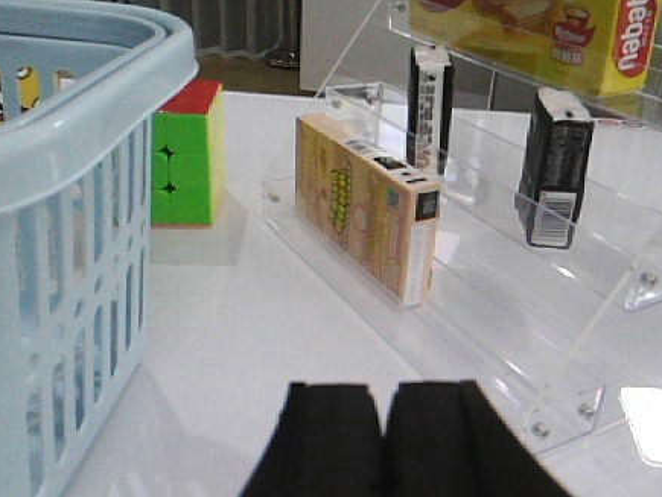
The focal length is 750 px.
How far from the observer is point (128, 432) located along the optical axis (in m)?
0.377

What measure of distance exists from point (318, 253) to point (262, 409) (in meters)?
0.173

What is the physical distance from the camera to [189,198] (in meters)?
0.563

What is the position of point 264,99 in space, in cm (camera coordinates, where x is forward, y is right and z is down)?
(86.7, -7.7, -17.2)

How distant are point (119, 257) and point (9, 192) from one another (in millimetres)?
138

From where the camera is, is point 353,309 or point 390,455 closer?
point 390,455

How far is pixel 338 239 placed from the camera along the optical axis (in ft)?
1.740

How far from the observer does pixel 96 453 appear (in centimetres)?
36.4

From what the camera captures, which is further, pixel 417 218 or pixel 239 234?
pixel 239 234

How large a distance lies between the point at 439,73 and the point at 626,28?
112 millimetres

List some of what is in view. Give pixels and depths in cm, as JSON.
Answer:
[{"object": "tissue", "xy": [559, 169], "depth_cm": 38.2}, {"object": "tan box", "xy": [362, 207], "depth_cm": 48.9}, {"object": "similar dark pack", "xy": [426, 101], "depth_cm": 46.9}, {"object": "colour cube", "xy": [186, 155], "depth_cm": 54.5}]

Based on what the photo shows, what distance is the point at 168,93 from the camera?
30.6cm

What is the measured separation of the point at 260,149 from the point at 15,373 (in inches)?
19.16

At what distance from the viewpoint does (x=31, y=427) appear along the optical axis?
0.285 metres

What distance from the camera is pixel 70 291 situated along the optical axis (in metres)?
0.291

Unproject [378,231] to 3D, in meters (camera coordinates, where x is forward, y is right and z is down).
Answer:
(0.479, 0.030, -0.011)

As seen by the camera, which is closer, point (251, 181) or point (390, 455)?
point (390, 455)

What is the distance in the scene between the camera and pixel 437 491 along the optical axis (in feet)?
0.293
